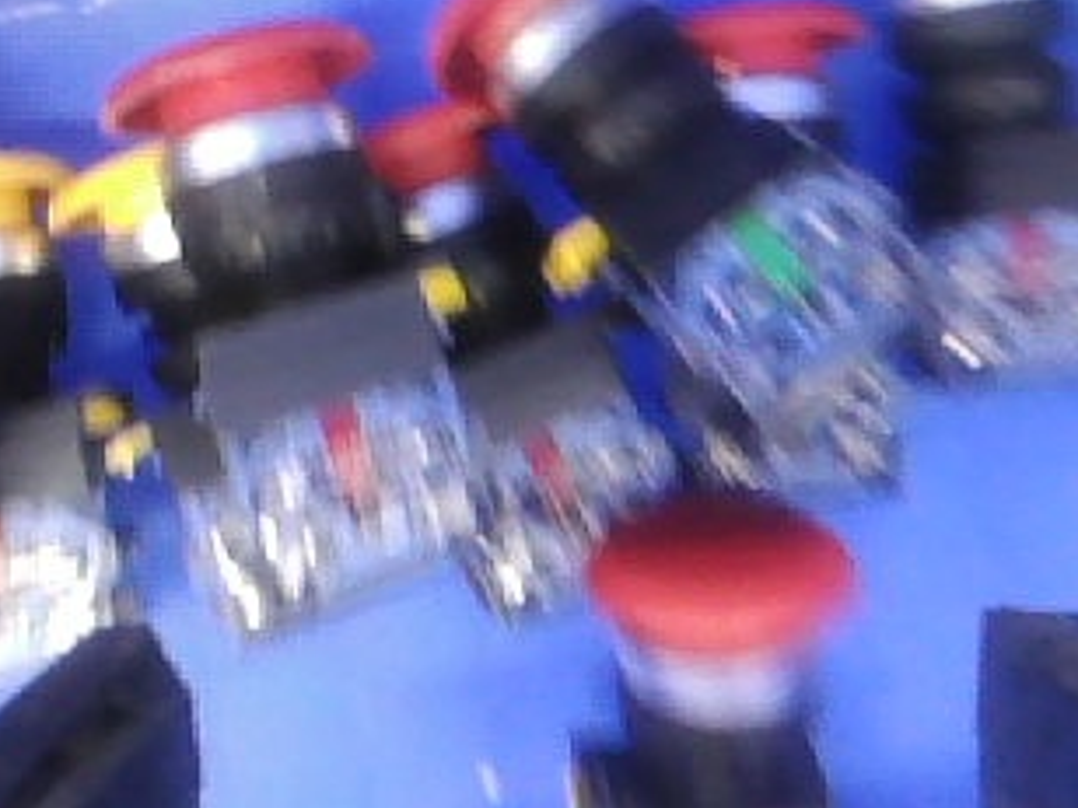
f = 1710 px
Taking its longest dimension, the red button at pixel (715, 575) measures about 37 millimeters.
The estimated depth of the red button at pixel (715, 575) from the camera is 236 millimeters.
